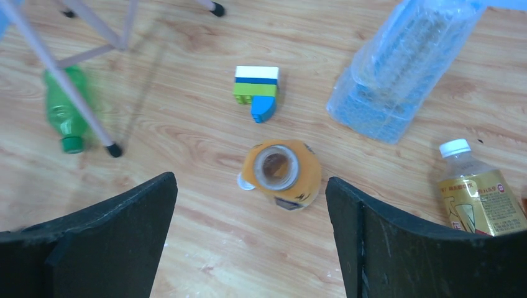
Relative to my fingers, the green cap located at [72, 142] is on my left.
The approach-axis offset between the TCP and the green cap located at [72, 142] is 7 inches.
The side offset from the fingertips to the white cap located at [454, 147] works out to 9 inches to the right.
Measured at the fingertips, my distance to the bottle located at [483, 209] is 11 inches.
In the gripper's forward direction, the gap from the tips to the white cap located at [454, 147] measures 5 inches.
